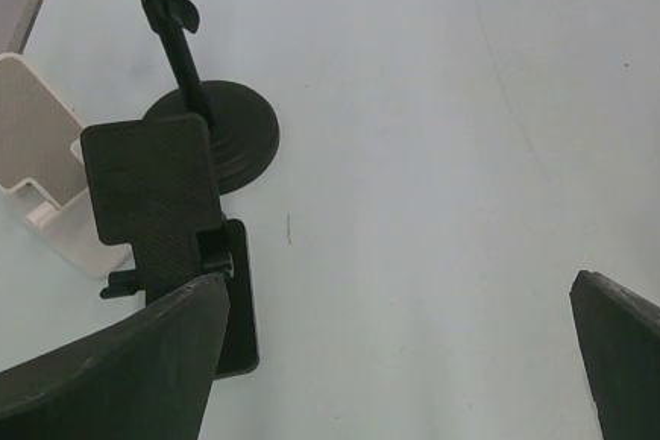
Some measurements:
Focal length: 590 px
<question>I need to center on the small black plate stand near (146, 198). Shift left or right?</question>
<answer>It's left for the small black plate stand near (146, 198).</answer>
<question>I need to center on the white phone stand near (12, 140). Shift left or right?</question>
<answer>It's left for the white phone stand near (12, 140).</answer>
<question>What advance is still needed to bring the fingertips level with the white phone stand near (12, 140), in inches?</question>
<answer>Approx. 7 in.</answer>
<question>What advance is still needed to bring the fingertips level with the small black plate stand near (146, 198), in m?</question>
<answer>0.13 m along the approach axis.</answer>
